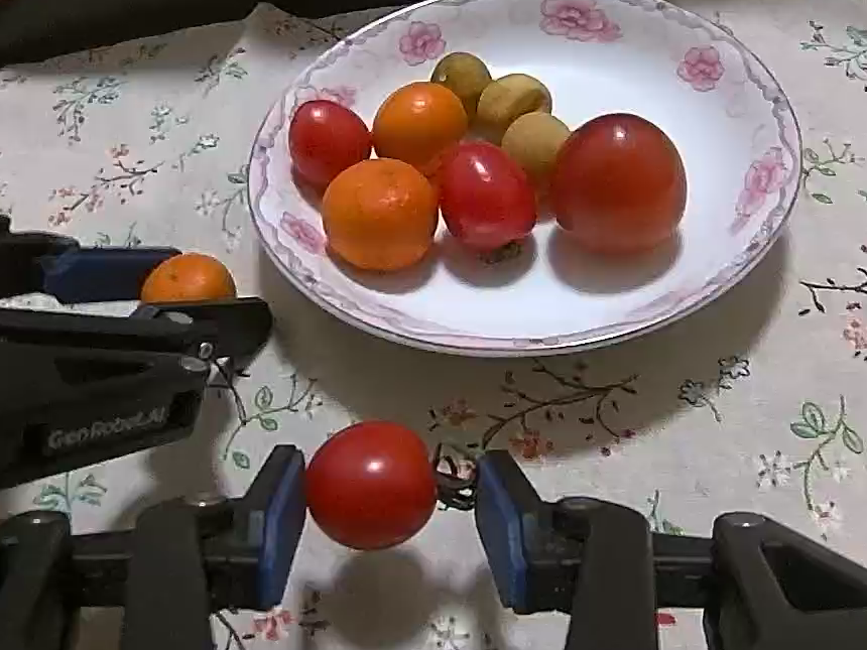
To reach the plate at (x=611, y=48) in this image, which way should the small red tomato at (x=488, y=199) go vertically?
=> Up
Is the measured width of the small red tomato at (x=488, y=199) above 10 millimeters?
=> Yes
